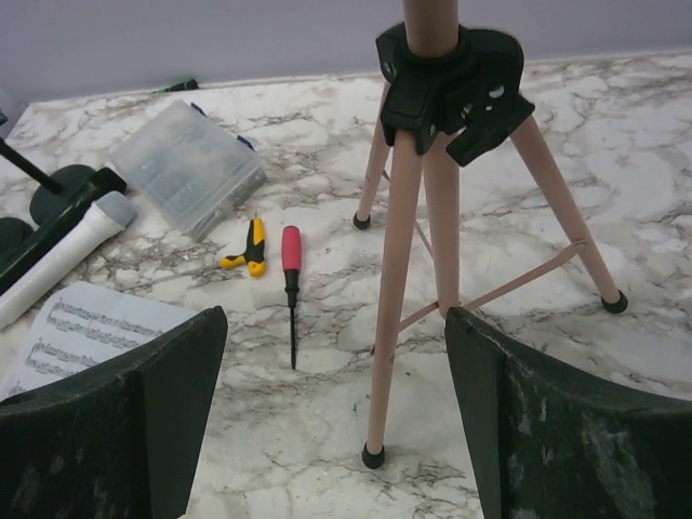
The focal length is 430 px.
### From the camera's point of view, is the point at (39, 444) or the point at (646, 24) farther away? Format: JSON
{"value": "point at (646, 24)"}

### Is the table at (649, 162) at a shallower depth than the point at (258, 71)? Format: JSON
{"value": true}

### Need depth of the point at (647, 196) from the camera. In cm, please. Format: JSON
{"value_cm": 43.4}

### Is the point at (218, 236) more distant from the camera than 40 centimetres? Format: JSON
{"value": true}

